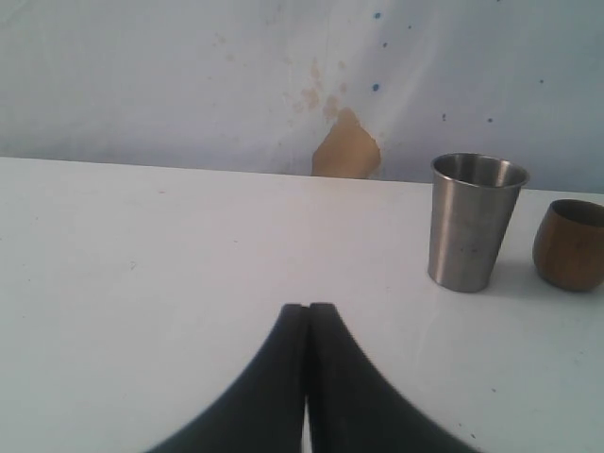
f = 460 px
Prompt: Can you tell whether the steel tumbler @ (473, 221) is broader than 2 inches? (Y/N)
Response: Y.

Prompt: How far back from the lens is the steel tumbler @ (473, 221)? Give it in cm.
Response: 43.6 centimeters.

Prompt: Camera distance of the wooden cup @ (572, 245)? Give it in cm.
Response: 45.5 centimeters.

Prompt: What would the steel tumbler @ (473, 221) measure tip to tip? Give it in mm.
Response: 144 millimeters.

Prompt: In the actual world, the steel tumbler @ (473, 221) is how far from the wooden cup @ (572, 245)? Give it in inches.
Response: 4.2 inches.

